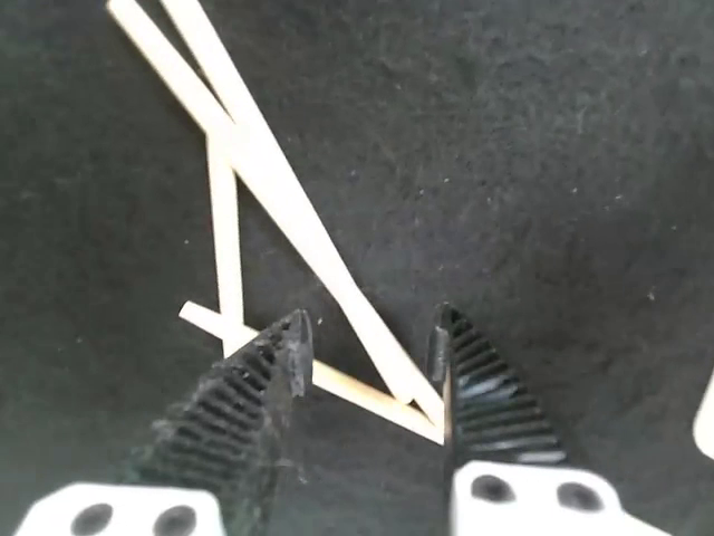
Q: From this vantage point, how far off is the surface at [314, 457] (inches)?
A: About 6.4 inches
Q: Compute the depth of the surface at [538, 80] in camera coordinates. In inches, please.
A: About 4.4 inches
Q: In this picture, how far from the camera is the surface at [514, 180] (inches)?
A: About 4.8 inches
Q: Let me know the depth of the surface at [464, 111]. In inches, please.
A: About 4.5 inches
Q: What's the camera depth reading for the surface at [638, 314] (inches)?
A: About 5.5 inches
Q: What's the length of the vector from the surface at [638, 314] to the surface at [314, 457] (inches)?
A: About 4.2 inches
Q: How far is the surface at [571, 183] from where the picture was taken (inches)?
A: About 4.9 inches
